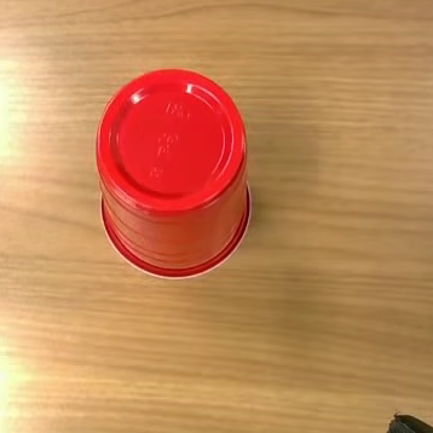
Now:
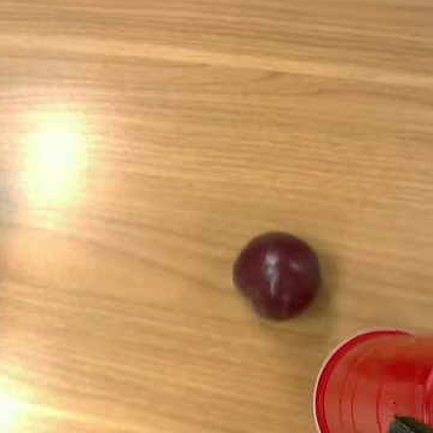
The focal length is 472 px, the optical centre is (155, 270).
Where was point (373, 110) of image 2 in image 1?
[247, 25]
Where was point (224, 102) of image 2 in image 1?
[93, 32]
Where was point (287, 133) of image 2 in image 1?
[161, 60]
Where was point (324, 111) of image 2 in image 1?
[198, 32]
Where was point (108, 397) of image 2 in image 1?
[9, 352]
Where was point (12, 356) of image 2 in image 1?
out of view
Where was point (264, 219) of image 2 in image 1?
hidden
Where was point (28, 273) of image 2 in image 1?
out of view
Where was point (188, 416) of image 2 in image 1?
[88, 360]
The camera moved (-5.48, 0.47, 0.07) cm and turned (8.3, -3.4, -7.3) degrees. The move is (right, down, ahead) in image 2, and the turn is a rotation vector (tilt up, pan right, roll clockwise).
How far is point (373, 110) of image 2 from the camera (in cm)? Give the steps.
Same point in image 1: (247, 25)
Lens distortion: small
Corrected for the turn = (247, 25) rotated by (-8.3, 3.4, 7.3) degrees = (295, 118)
Shift in x = 295 − 373 = -78 px
Pixels from centre = 295 − 155 = 140 px
Depth = (focal length × move right − pixels from centre × move ahead) / shift = (472 × (-5.48) − 140 × 0.07) / (-78) = (-2586.56 − 9.8) / (-78) = -2596.36 / (-78) = 33.3 cm
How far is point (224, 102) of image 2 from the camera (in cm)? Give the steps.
Same point in image 1: (93, 32)
Lens distortion: small
Corrected for the turn = (93, 32) rotated by (-8.3, 3.4, 7.3) degrees = (149, 109)
Shift in x = 149 − 224 = -75 px
Pixels from centre = 149 − 155 = -6 px
Depth = (focal length × move right − pixels from centre × move ahead) / shift = (472 × (-5.48) − (-6) × 0.07) / (-75) = (-2586.56 − (-0.42)) / (-75) = -2586.14 / (-75) = 34.5 cm
